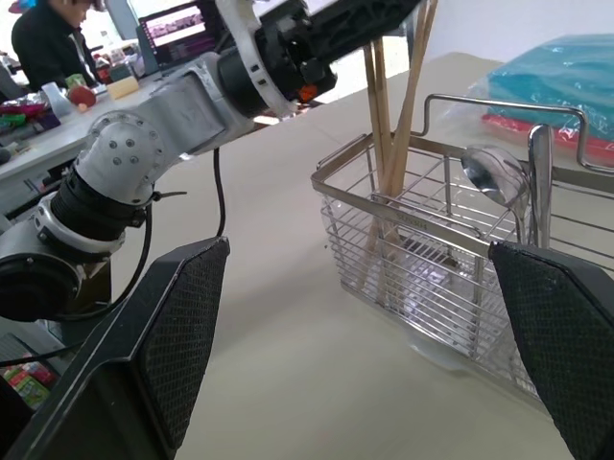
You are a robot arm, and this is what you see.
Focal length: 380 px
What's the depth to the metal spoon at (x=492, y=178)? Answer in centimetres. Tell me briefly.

Close to 20.9 centimetres.

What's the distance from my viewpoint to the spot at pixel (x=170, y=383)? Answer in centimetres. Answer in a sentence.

The camera is 6.5 centimetres from the spot at pixel (x=170, y=383).

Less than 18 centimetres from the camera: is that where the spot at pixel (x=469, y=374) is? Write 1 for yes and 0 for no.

0

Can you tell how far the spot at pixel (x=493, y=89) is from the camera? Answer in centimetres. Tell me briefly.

54.6 centimetres from the camera.

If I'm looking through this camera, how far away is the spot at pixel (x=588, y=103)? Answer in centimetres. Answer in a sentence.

I'd say 44.8 centimetres.

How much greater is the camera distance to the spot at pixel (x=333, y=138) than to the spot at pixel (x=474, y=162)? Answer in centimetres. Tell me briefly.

Around 44.6 centimetres deeper.

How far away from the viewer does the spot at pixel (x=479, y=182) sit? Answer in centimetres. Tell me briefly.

Estimated at 21.2 centimetres.

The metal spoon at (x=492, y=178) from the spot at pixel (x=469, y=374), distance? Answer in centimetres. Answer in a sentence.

It comes to 15.7 centimetres.

